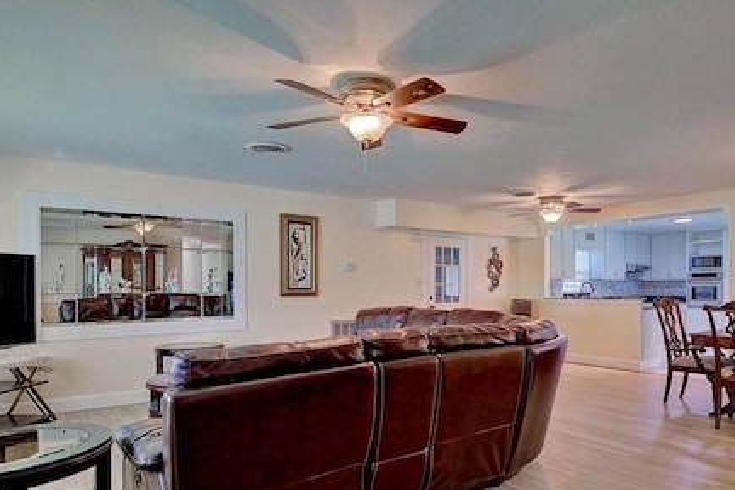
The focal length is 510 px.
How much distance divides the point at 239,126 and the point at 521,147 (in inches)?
87.6

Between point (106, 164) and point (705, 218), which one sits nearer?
point (106, 164)

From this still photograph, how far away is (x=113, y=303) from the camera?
5.46 m

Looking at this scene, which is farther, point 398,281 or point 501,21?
point 398,281

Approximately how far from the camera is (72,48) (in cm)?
279

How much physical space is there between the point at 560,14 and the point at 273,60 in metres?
1.44

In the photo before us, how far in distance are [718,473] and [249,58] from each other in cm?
359

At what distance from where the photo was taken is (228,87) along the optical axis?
319 cm

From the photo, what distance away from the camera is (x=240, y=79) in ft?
10.0

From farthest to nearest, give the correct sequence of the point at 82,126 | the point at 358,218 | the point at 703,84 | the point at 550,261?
the point at 550,261, the point at 358,218, the point at 82,126, the point at 703,84

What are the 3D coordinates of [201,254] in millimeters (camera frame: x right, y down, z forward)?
(-1800, 132, 5926)

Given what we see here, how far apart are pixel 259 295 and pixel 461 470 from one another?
396 cm

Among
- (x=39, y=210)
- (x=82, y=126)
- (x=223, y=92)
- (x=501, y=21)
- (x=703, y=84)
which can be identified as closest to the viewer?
(x=501, y=21)

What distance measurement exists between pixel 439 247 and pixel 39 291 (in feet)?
16.0

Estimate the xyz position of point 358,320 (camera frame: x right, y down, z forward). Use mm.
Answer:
(-80, 849, 5582)

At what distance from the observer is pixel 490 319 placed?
3907mm

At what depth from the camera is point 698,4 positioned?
6.62 ft

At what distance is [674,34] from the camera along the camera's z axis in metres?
2.27

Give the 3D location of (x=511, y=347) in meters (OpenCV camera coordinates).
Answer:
(0.79, 0.57, 2.66)

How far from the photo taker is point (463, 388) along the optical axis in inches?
96.4

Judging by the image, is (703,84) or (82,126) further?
(82,126)

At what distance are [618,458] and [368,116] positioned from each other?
271cm

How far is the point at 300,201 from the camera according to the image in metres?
6.43
